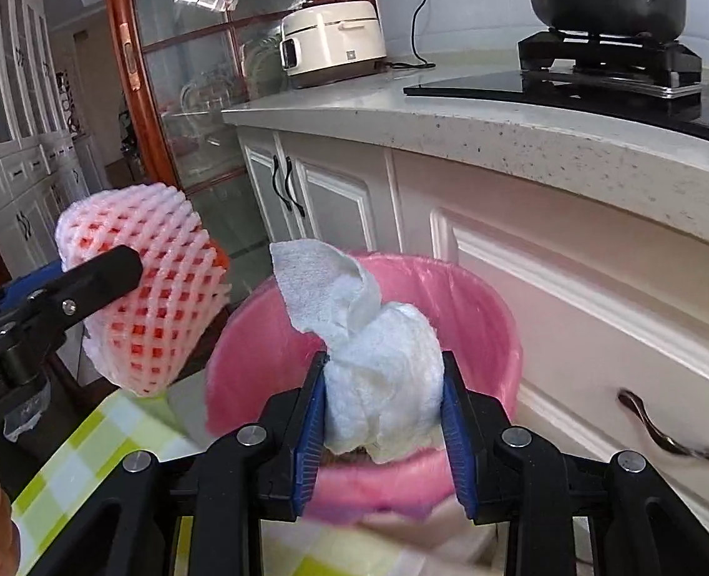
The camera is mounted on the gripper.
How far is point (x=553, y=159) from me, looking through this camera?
20.4 cm
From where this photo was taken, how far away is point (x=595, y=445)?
31.1 cm
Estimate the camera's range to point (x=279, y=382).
36.6 cm
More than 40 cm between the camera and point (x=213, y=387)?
no
